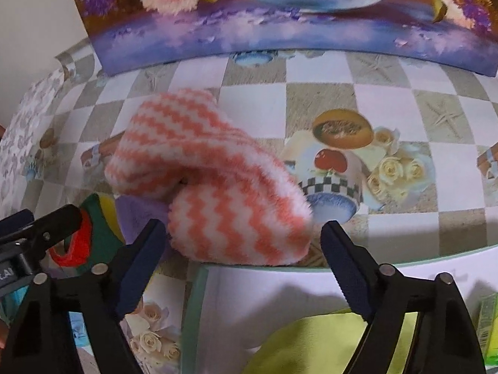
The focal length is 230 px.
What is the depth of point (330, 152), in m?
0.174
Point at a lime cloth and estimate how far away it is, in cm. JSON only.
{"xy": [315, 348], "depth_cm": 9.2}
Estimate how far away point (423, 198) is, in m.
0.138
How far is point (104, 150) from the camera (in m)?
0.235
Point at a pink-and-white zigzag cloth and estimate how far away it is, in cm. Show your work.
Location: (240, 209)
Endpoints: (170, 234), (258, 143)
Size in pixels = √((258 - 170)² + (234 - 143)²) = 127 px
True size ≈ 7.4 cm
Distance from the camera = focal length × true size / size in pixels = 230 × 7.4 / 127 = 13.4 cm
